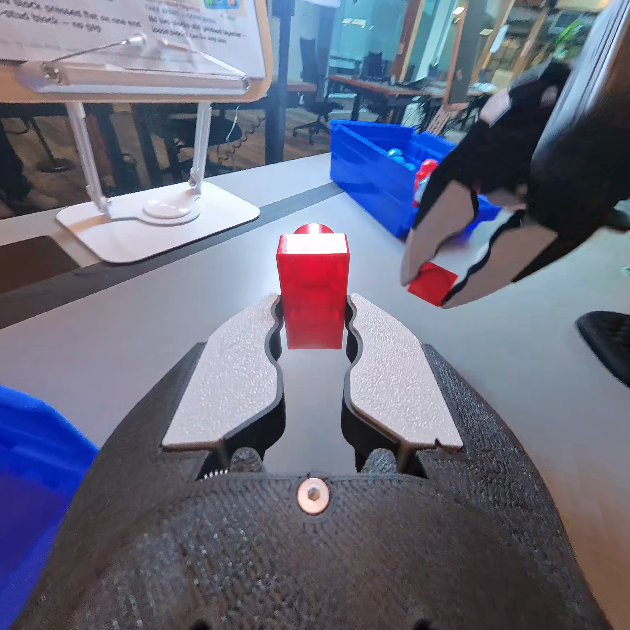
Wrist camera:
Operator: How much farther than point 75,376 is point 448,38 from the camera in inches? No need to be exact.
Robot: 179
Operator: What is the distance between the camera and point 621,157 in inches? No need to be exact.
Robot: 3
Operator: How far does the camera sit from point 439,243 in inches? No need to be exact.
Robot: 8
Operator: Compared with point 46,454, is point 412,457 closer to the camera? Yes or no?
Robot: yes
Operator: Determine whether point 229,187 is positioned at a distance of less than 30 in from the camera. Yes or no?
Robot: yes
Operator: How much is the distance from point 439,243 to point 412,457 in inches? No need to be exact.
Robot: 7
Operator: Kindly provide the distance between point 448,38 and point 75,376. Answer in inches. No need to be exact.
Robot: 286
